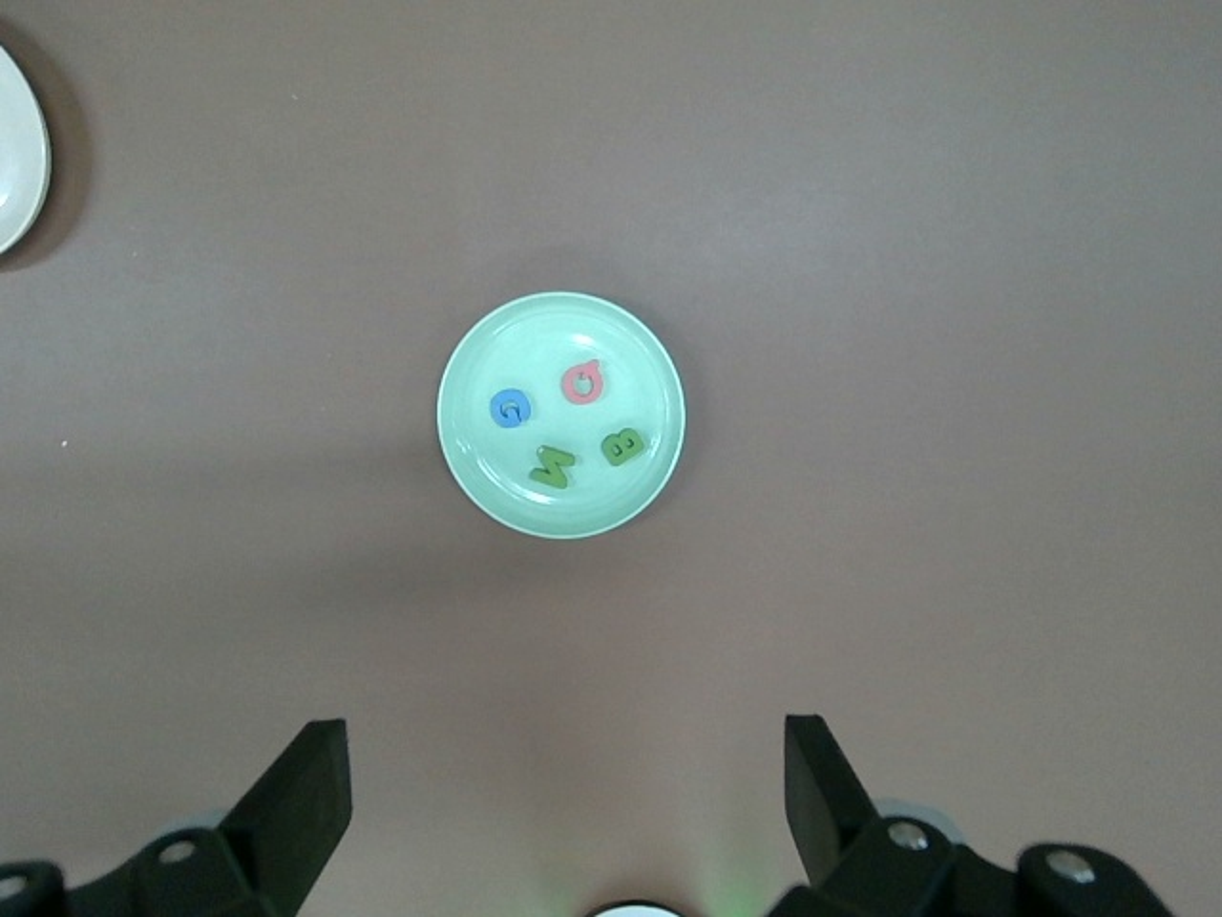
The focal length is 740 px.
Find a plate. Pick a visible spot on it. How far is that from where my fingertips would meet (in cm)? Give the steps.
Where the fingertips would meet: at (566, 730), depth ~ 16.4 cm
Plate: at (562, 415), depth ~ 61.1 cm
Ahead = object depth - fingertip depth = 61.1 - 16.4 = 44.7 cm
Right of the fingertips ~ -3.3 cm
Down from the fingertips ~ -9.8 cm
Straight-line distance = sqrt(ahead**2 + right**2 + down**2) = sqrt(44.7**2 + (-3.3)**2 + (-9.8)**2) = 45.9 cm
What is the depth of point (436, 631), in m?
0.653
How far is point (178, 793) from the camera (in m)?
0.690
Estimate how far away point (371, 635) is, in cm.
65.5
